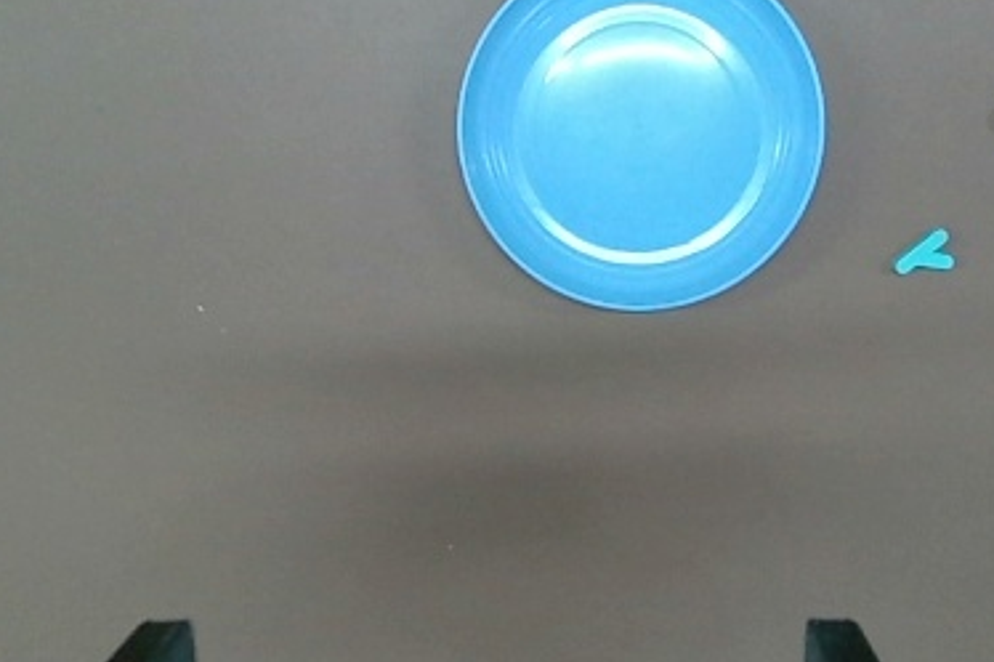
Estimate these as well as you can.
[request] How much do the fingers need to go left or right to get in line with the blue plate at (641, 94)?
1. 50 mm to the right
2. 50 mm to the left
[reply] 1
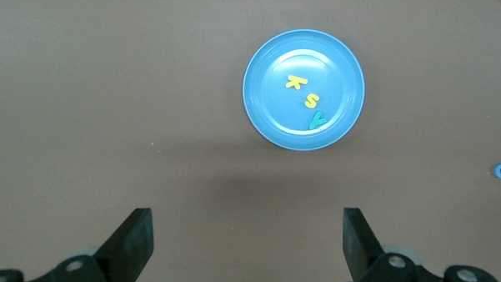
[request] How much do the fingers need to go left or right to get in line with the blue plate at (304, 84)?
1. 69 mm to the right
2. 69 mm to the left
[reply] 1
